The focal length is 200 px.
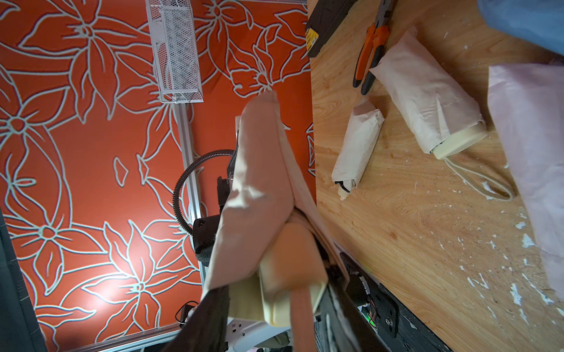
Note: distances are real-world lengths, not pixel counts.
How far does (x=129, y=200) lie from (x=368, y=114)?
705 millimetres

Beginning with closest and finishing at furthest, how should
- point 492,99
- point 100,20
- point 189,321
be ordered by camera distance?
point 189,321
point 492,99
point 100,20

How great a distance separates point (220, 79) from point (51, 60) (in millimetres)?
441

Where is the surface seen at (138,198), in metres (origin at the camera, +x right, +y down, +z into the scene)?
(-0.436, 0.079, 0.628)

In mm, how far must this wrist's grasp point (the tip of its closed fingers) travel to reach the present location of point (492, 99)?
244

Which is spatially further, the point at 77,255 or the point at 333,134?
the point at 77,255

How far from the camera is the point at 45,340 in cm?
62.5

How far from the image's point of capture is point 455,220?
266 mm

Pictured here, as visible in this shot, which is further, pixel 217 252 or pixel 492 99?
pixel 492 99

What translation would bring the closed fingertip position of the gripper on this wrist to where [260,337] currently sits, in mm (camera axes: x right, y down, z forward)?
(-31, 254, 293)

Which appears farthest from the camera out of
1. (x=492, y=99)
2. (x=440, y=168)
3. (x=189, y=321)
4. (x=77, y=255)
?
(x=77, y=255)

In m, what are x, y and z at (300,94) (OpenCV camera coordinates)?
(0.089, -0.258, 0.702)

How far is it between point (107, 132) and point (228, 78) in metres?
0.393

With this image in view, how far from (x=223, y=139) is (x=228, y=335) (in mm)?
495

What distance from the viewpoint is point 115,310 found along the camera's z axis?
66.0cm

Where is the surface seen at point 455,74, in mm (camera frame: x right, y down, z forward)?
(226, -114, 247)

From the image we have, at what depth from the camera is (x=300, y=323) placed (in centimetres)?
7.0

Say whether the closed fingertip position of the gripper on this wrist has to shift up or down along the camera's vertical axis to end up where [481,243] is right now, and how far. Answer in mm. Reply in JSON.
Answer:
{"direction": "down", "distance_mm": 31}

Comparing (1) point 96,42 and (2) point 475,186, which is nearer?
(2) point 475,186

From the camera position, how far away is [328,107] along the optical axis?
1.843ft

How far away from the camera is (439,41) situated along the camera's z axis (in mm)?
261

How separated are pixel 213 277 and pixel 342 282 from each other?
57mm

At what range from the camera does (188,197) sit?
25.87 inches

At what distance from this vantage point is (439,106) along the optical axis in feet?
0.751

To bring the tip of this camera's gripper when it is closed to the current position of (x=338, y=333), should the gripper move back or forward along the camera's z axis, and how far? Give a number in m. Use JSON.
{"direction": "back", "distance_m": 0.024}

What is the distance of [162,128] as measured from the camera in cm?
61.7

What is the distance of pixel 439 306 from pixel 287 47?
2.377ft
